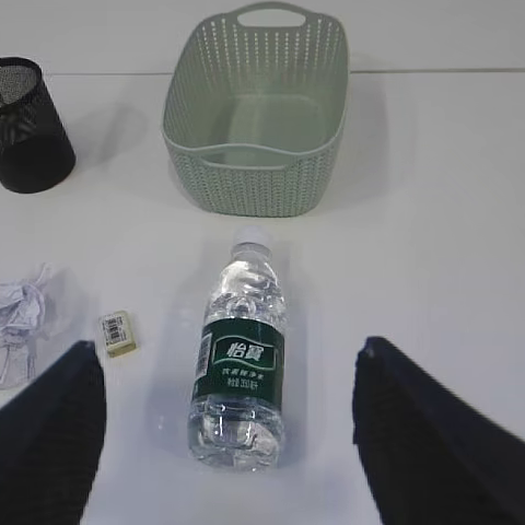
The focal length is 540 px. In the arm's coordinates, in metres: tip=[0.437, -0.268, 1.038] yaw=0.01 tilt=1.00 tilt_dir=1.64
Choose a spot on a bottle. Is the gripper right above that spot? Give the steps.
Bottle: at (234, 421)
Going straight down, the gripper lands at: (260, 505)
Offset right in the picture ≈ -0.012 m
Offset up in the picture ≈ 0.040 m
Picture right, in the arm's axes = (cos(yaw), sin(yaw)) = (cos(0.01), sin(0.01)) = (1.000, 0.010)
Picture up, in the arm's axes = (-sin(yaw), cos(yaw)) = (-0.010, 1.000)
Move = offset right · picture right + offset up · picture up = -0.012 · (1.000, 0.010) + 0.040 · (-0.010, 1.000) = (-0.012, 0.040) m
Goal = tip + move = (0.437, -0.268) + (-0.012, 0.040) = (0.425, -0.228) m
Distance to move = √((-0.012)² + 0.040²) = 0.042 m
Lined up (within 0.02 m)? 0.042 ≥ 0.02, so no
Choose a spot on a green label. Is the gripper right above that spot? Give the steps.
Green label: at (242, 350)
Going straight down, the gripper lands at: (260, 505)
Offset right in the picture ≈ -0.006 m
Offset up in the picture ≈ 0.084 m
Picture right, in the arm's axes = (cos(yaw), sin(yaw)) = (cos(0.01), sin(0.01)) = (1.000, 0.010)
Picture up, in the arm's axes = (-sin(yaw), cos(yaw)) = (-0.010, 1.000)
Move = offset right · picture right + offset up · picture up = -0.006 · (1.000, 0.010) + 0.084 · (-0.010, 1.000) = (-0.007, 0.084) m
Goal = tip + move = (0.437, -0.268) + (-0.007, 0.084) = (0.430, -0.184) m
Distance to move = √((-0.007)² + 0.084²) = 0.084 m
Lined up (within 0.02 m)? 0.084 ≥ 0.02, so no
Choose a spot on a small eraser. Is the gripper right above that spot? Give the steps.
Small eraser: at (117, 334)
Going straight down, the gripper lands at: (260, 505)
Offset right in the picture ≈ -0.105 m
Offset up in the picture ≈ 0.122 m
Picture right, in the arm's axes = (cos(yaw), sin(yaw)) = (cos(0.01), sin(0.01)) = (1.000, 0.010)
Picture up, in the arm's axes = (-sin(yaw), cos(yaw)) = (-0.010, 1.000)
Move = offset right · picture right + offset up · picture up = -0.105 · (1.000, 0.010) + 0.122 · (-0.010, 1.000) = (-0.106, 0.121) m
Goal = tip + move = (0.437, -0.268) + (-0.106, 0.121) = (0.331, -0.147) m
Distance to move = √((-0.106)² + 0.121²) = 0.161 m
Lined up (within 0.02 m)? 0.161 ≥ 0.02, so no
